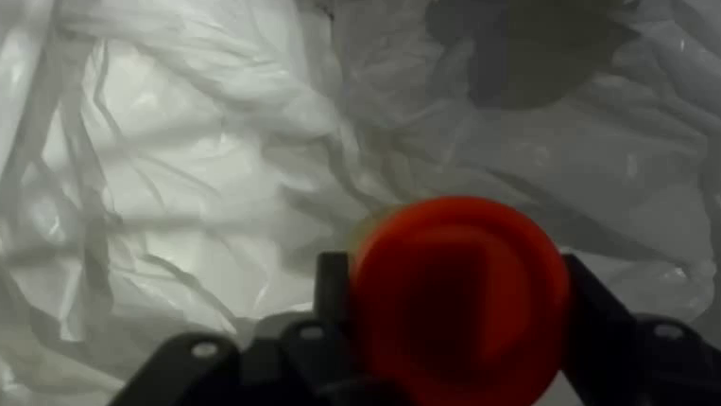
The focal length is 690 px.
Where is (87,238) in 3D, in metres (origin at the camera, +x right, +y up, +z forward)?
(-0.080, -0.010, 0.198)

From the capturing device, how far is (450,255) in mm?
152

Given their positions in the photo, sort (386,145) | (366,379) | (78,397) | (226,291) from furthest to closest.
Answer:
1. (226,291)
2. (386,145)
3. (78,397)
4. (366,379)

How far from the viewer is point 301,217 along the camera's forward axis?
20.9 centimetres

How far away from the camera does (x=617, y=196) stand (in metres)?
0.216

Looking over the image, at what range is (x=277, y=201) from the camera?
0.208 m

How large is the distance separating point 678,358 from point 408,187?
0.095 metres

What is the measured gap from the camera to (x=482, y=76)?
0.192 meters

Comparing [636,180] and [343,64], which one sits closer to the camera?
[343,64]

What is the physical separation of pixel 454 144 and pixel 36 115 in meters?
0.113

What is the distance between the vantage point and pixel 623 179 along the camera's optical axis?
0.212 meters

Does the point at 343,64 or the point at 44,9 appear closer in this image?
the point at 44,9

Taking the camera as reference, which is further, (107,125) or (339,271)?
(107,125)

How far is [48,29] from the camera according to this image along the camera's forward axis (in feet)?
0.539

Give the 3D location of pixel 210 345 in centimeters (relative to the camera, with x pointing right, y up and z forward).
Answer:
(-2.5, -2.4, 11.5)

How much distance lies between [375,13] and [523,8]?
0.136ft

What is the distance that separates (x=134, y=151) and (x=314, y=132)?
55mm

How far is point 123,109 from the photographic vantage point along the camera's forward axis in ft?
0.652

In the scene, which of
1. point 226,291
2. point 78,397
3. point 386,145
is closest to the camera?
point 78,397

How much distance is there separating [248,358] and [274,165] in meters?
0.087

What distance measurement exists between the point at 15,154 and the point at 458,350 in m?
0.120

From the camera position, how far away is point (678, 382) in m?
0.106

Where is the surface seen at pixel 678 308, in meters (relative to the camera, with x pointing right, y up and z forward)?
(0.107, -0.036, 0.242)
